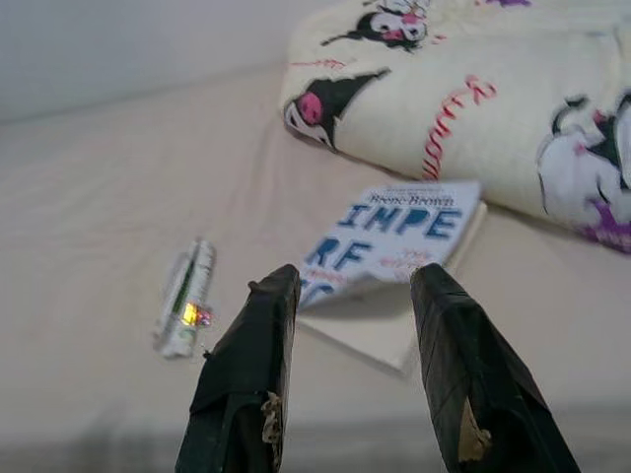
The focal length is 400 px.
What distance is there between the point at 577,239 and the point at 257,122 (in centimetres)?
53.1

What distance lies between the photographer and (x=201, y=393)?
6.5cm

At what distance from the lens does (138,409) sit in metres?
0.34

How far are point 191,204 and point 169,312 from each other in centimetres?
19.9

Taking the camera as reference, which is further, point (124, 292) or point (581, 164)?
point (124, 292)

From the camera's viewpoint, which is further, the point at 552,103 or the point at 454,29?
the point at 454,29

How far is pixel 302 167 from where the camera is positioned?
0.56m

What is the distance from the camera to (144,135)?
2.661ft

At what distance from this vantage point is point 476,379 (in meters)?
0.07

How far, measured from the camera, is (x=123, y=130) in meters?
0.85

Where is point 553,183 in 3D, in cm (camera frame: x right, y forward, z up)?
(20.2, 34.0, 4.1)

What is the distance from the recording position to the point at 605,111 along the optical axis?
0.33 metres

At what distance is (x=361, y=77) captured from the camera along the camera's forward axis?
0.50 metres

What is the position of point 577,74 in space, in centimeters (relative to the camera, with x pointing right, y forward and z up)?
(25.1, 38.3, 15.2)

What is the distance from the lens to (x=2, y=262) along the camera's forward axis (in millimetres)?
567

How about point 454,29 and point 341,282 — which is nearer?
point 341,282

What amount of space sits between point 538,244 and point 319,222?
8.74 inches

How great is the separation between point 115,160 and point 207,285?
48.1 centimetres

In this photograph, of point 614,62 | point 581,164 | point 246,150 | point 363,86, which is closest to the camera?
point 581,164

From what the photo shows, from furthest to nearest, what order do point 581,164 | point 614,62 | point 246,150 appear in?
point 246,150, point 614,62, point 581,164

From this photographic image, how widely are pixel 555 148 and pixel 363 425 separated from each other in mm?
278

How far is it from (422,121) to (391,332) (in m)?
0.23

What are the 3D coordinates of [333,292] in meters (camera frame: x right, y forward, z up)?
(0.015, 0.350, -0.053)
